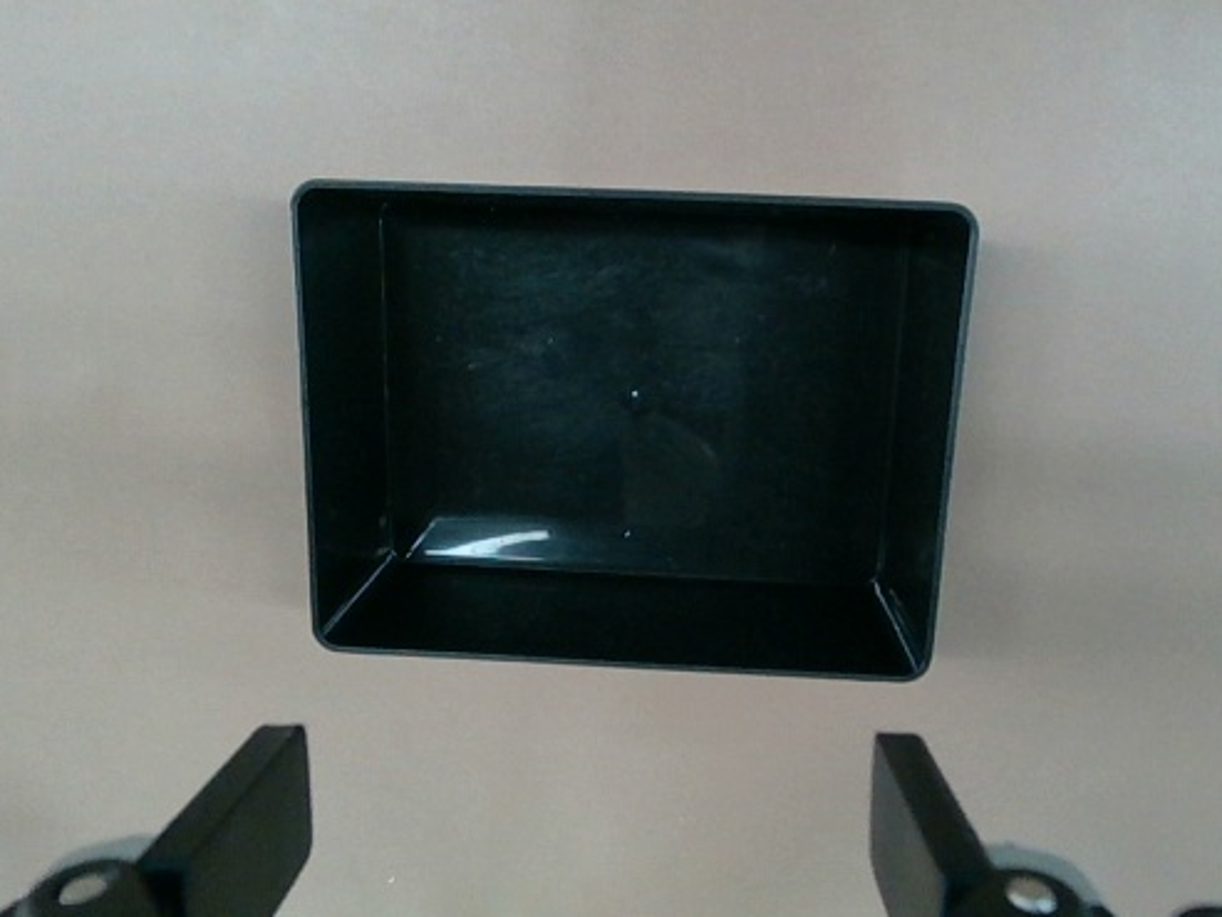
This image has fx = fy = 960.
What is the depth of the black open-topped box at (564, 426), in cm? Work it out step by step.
Physical size ≈ 32.3 cm
Edges: (304, 416), (953, 443)
Apparent size = √((953 - 304)² + (443 - 416)²) = 650 px
Depth = focal length × physical size / apparent size = 960 × 32.3 / 650 = 47.7 cm
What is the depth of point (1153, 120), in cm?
51.4
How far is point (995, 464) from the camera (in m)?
0.559
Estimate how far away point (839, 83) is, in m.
0.519
